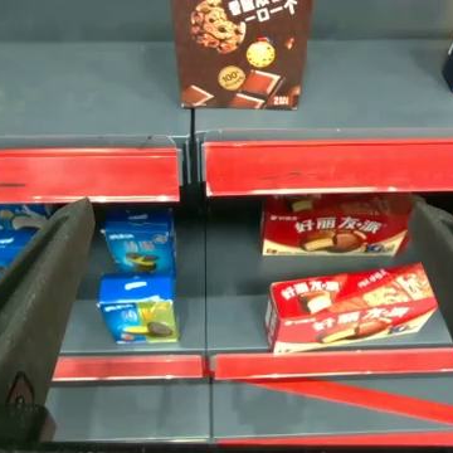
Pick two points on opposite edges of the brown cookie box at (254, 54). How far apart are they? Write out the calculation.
Physical size ≈ 9.1 cm
Edges: (176, 54), (306, 54)
Apparent size = 306 - 176 = 130 px
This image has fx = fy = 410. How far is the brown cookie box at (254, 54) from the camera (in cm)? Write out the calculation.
Distance = focal length · physical size / apparent size = 410 · 9.1 / 130 = 28.7 cm
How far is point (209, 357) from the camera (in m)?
0.61
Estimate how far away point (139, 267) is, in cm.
62.7
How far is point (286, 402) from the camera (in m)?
0.87
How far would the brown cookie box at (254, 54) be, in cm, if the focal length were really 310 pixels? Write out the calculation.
Distance = focal length · physical size / apparent size = 310 · 9.1 / 130 = 21.7 cm
